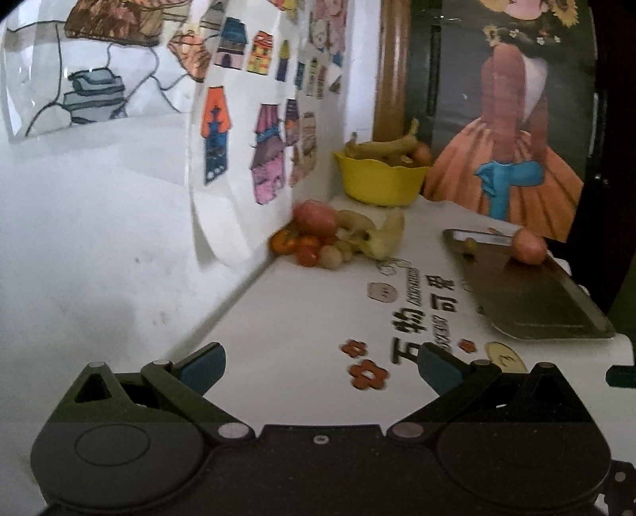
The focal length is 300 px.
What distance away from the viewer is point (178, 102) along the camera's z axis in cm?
15.9

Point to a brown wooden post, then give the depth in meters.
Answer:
(392, 71), 0.583 meters

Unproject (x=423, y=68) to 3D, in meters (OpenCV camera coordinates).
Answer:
(0.320, -0.644, 0.727)

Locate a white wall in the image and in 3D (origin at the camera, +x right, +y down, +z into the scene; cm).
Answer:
[99, 238], at (-12.1, -2.0, 13.0)

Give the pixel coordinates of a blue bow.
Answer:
[509, 166]

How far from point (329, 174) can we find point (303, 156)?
0.644 ft

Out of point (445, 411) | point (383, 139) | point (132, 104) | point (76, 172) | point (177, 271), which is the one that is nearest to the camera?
point (445, 411)

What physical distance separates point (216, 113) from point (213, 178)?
54mm

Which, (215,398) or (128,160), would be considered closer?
(128,160)

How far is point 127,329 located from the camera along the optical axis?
16.1 centimetres

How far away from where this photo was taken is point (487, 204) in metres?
0.872

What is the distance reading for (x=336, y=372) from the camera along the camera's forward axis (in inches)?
8.60

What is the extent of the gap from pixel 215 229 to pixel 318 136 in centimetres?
31.5

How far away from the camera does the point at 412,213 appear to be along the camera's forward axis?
0.590 meters

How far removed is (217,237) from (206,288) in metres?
0.047

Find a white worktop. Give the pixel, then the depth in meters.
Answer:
[302,318], 0.274 meters

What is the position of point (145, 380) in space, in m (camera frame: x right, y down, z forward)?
(-0.057, 0.034, 0.080)

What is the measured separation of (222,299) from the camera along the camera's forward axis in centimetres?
27.8

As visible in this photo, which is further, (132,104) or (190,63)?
(190,63)

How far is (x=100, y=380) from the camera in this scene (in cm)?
7.3

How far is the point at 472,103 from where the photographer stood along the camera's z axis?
733 millimetres
